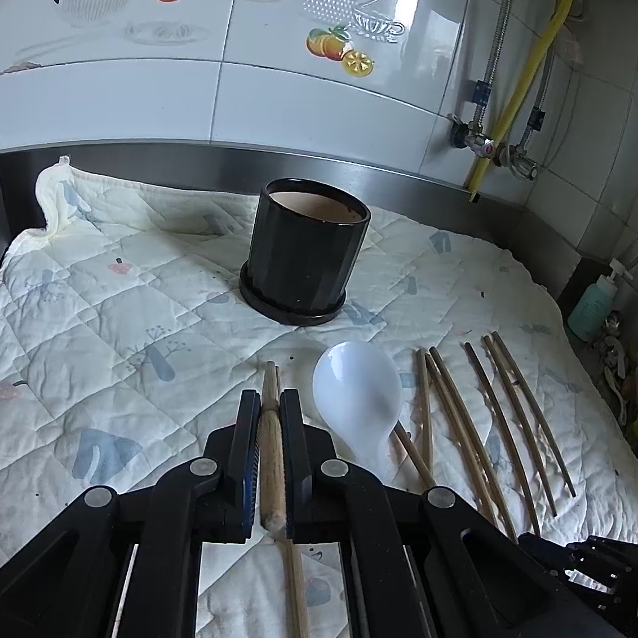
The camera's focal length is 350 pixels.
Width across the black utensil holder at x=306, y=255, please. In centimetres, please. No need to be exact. Best guess: 10 cm.
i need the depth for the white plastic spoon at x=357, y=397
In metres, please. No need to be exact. I'd estimate 0.27 m.
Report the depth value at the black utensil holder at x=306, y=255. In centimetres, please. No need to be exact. It's roughly 29 cm from the lens.
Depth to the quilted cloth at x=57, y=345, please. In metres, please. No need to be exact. Maybe 0.25 m.
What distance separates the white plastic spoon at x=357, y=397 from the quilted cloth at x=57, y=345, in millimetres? Best guess: 254 mm.
